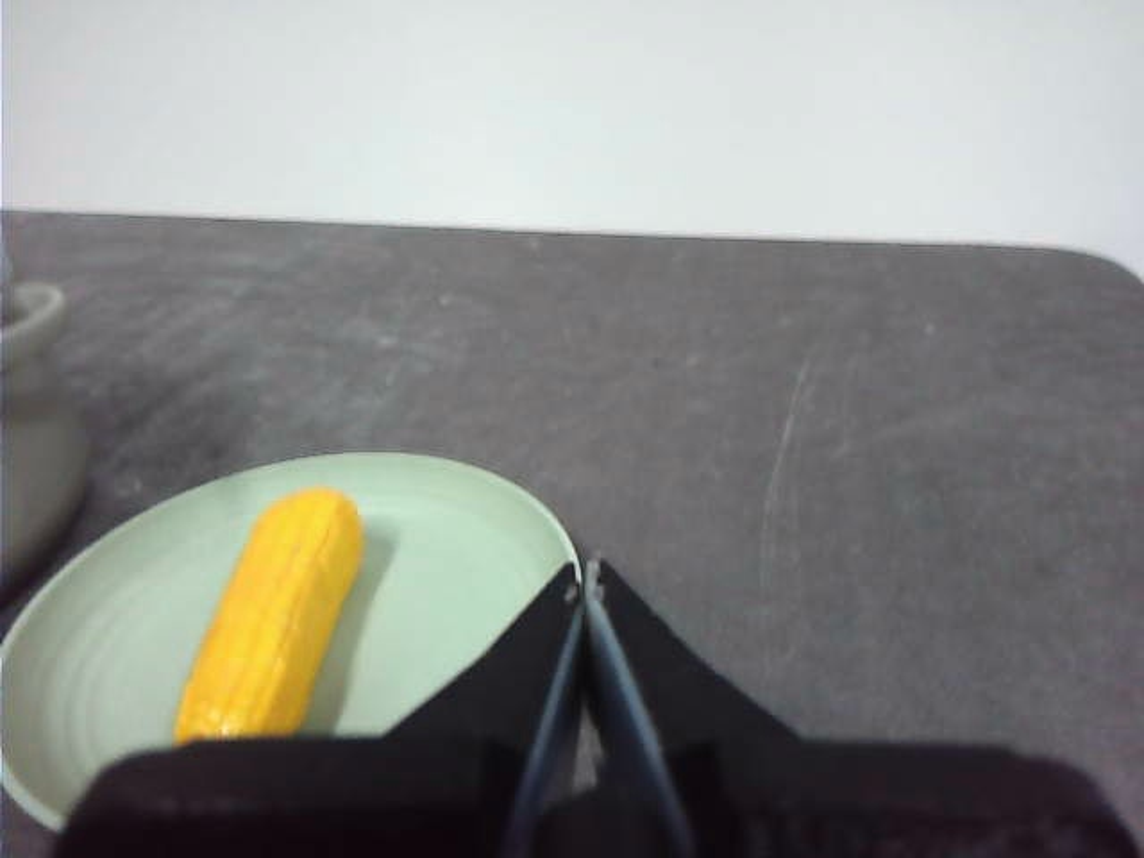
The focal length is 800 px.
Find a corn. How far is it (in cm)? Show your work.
Location: (274, 615)
Endpoints: (220, 602), (329, 643)
Size in the image = sqrt((329 - 220)^2 + (643 - 602)^2) = 116 px
Physical size ≈ 4.0 cm
Distance = focal length * physical size / size in the image = 800 * 4.0 / 116 = 27.6 cm
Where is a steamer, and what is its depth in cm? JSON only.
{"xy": [34, 420], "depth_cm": 31.3}
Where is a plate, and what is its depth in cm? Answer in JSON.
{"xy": [463, 537], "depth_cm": 35.7}
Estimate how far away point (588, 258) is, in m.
0.718
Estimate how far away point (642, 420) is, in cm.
46.3
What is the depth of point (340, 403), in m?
0.485
